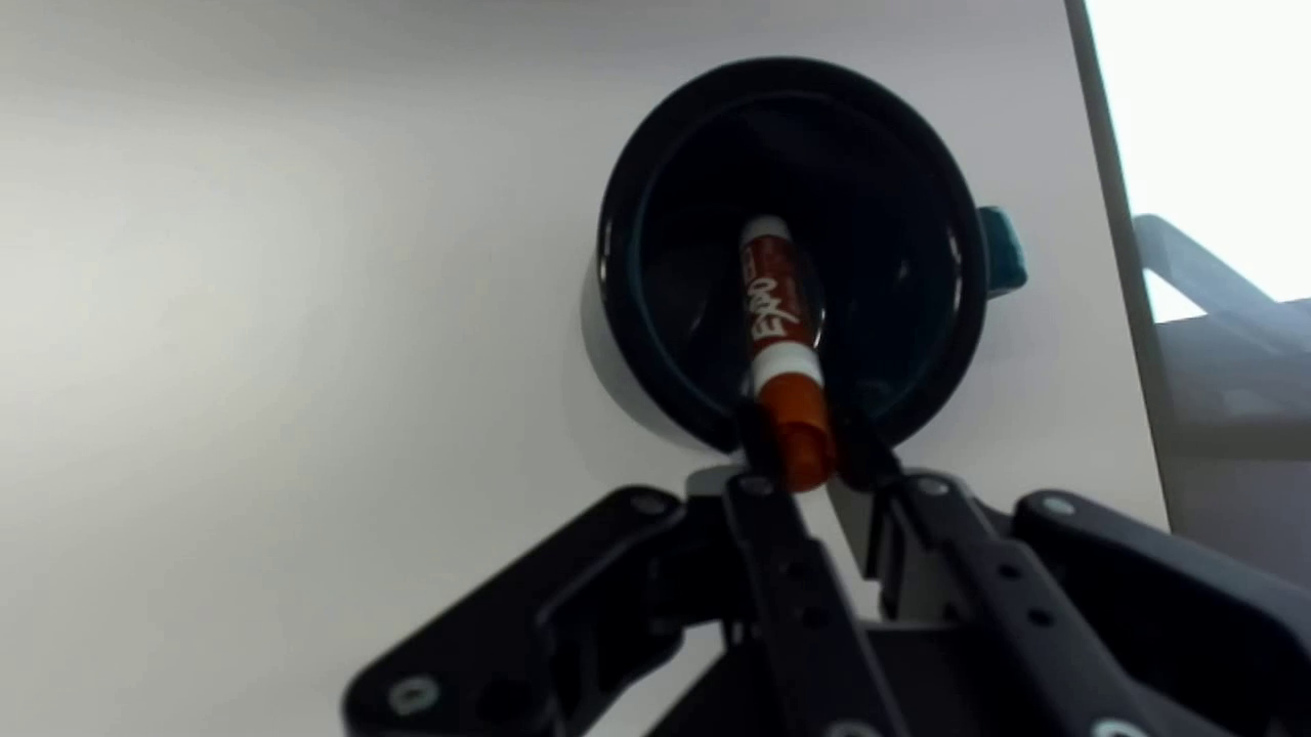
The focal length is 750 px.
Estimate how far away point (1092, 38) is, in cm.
34.7
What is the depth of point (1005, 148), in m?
0.31
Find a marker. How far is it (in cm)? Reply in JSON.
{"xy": [775, 297], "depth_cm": 19.8}
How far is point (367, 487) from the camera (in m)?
0.25
